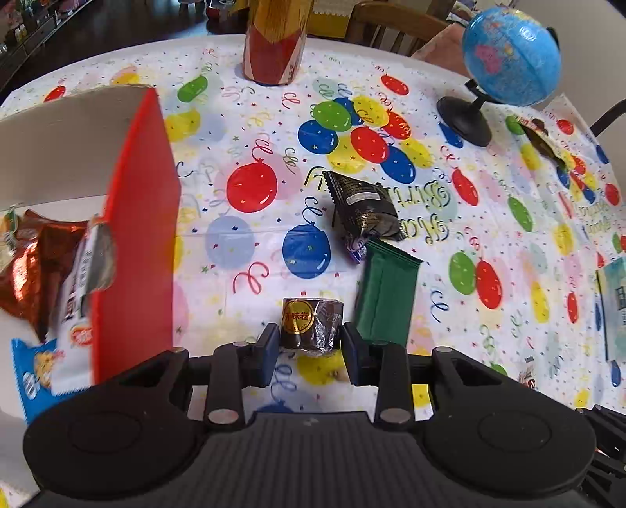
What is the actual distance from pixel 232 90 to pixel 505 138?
41.3 centimetres

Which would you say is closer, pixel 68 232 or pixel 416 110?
pixel 68 232

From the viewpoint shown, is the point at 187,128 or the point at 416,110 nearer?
the point at 187,128

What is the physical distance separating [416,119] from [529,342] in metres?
0.299

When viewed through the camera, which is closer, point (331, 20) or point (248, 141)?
point (248, 141)

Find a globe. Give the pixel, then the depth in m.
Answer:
[509,54], 0.200 m

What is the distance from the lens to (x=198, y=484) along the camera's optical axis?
39 mm

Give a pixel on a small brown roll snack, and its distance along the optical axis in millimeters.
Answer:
(312,326), 140 millimeters

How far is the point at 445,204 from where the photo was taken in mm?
280

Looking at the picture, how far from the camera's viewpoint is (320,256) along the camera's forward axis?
0.229 m

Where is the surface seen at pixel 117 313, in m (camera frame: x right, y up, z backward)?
(-0.080, -0.022, -0.102)

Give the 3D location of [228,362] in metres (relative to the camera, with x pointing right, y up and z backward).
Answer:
(-0.026, -0.032, -0.086)

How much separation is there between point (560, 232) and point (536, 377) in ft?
0.743

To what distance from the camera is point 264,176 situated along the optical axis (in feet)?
0.808

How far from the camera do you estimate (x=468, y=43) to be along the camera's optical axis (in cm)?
24.1

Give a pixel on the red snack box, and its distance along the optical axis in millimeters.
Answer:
(137, 242), 130 millimeters

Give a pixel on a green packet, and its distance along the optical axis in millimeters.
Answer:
[385, 297], 213 millimeters

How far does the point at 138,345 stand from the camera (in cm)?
12.0

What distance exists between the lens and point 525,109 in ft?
1.471

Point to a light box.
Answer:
(614, 308)

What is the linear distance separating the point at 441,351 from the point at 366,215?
129mm

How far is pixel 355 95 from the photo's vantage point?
321mm

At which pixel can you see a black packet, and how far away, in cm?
(363, 204), 20.7 cm
